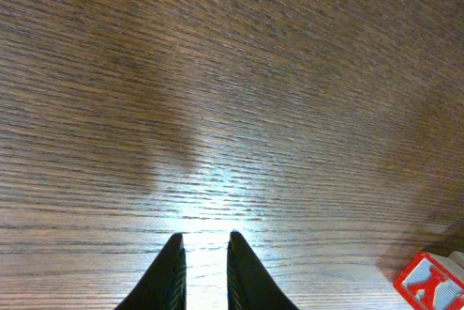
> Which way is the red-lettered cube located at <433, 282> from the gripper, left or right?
right
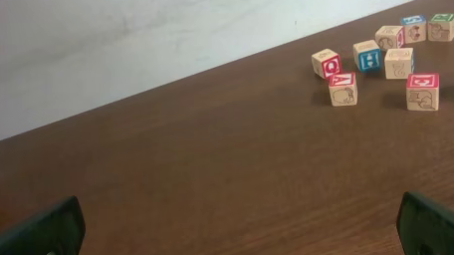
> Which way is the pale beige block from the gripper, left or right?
right
